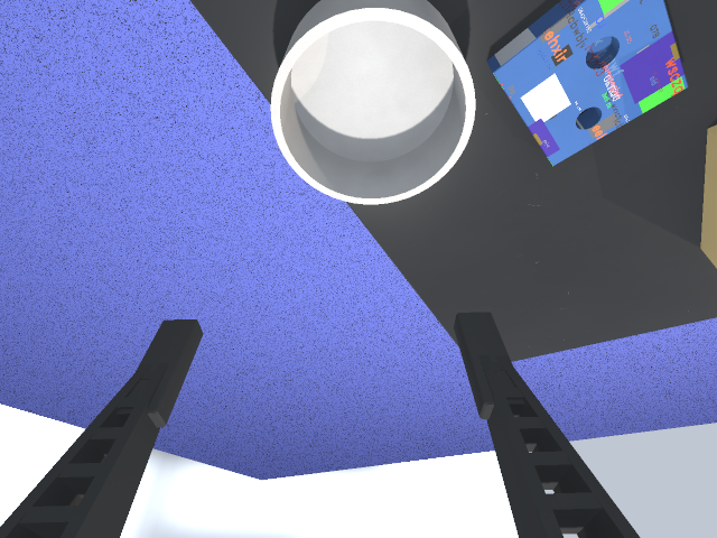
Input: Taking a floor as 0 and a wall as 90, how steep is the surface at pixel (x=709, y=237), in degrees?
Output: 90
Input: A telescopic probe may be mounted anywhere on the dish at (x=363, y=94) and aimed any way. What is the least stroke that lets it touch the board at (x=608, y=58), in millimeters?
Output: 15
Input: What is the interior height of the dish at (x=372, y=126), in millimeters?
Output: 41
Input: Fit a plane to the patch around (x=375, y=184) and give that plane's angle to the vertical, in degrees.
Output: 1
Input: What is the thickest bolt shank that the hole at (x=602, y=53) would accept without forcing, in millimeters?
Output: 16
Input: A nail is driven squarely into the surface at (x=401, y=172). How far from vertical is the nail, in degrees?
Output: 89
